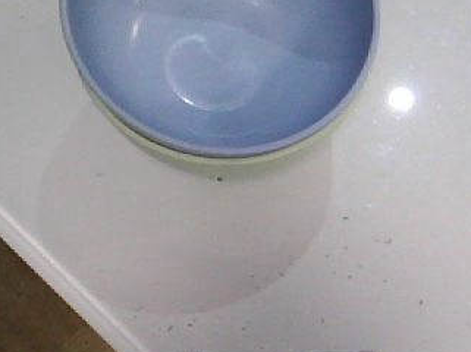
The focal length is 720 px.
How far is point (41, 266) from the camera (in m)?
0.341
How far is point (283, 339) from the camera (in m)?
0.331
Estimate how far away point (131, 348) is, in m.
0.327
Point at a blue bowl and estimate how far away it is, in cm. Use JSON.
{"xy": [220, 30], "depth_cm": 36.7}
